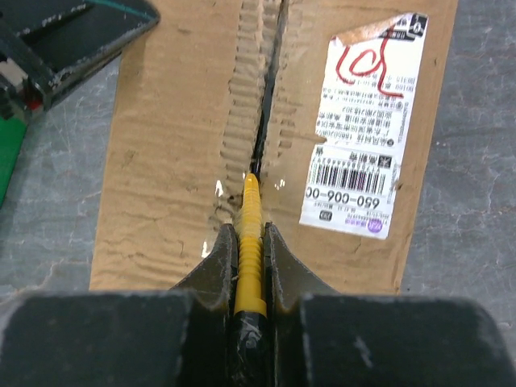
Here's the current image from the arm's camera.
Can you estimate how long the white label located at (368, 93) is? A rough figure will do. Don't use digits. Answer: Eleven centimetres.
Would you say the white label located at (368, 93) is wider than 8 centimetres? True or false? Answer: False.
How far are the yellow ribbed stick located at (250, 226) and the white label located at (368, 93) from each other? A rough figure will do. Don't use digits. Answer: Eleven centimetres.
